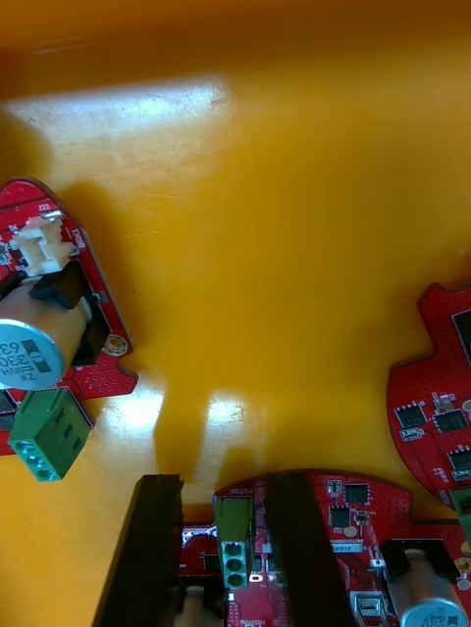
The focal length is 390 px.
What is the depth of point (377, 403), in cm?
9.4
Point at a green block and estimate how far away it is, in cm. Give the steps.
Location: (48, 434)
Opposite edges: (16, 412), (79, 451)
Size in pixels = sqrt((79 - 16)**2 + (451 - 412)**2) = 74 px
Real size ~ 1.7 cm
Depth = focal length * real size / size in pixels = 390 * 1.7 / 74 = 9.0 cm
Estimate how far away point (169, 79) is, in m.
0.068
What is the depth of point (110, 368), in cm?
8.7
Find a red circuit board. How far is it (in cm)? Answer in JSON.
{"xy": [358, 555], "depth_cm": 10.8}
